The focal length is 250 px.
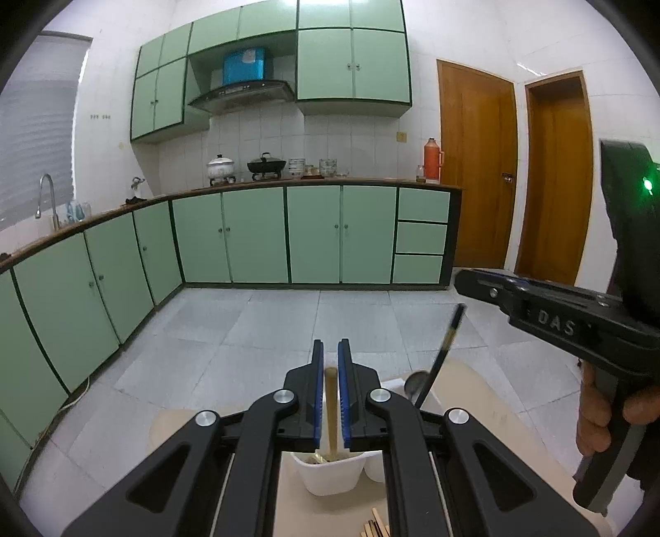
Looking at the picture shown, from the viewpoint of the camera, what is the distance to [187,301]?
1.701 metres

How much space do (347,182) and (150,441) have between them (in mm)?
1595

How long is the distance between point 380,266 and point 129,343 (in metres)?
1.779

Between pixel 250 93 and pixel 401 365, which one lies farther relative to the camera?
pixel 250 93

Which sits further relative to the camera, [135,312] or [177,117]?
[177,117]

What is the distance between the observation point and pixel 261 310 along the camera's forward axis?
1608 mm

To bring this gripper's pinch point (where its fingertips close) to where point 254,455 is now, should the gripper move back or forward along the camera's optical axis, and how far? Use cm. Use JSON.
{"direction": "back", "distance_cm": 8.1}

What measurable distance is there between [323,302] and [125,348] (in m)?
1.359

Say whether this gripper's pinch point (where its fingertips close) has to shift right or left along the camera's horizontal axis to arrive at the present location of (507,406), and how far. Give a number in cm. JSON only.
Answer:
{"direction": "right", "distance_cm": 30.3}

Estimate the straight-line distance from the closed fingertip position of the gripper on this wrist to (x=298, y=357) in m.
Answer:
1.139

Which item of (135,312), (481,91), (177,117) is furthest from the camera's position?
(481,91)

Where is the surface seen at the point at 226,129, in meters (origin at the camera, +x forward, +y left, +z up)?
(1.844, 0.929, 1.369)

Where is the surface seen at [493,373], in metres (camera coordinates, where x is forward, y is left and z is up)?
(1.012, -0.819, -0.458)

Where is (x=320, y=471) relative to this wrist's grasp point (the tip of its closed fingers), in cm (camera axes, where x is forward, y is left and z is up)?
(4.6, 0.8, -13.1)

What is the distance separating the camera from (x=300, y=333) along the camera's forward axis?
4.533ft

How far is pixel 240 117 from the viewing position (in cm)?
180.1

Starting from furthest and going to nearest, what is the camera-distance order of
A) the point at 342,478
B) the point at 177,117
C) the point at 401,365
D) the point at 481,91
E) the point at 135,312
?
the point at 481,91 → the point at 177,117 → the point at 135,312 → the point at 401,365 → the point at 342,478

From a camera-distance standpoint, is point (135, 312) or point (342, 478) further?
point (135, 312)

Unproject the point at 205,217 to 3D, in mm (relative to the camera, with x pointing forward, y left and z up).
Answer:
(1662, 917, 469)

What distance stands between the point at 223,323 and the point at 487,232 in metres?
2.460

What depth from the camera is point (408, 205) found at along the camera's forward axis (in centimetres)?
156.8

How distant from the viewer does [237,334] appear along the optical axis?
4.461 ft

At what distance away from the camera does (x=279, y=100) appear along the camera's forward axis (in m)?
1.686

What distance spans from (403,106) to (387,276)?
1.252m

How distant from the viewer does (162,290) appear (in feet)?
5.213

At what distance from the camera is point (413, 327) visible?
4.658ft

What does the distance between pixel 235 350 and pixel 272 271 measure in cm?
74.0
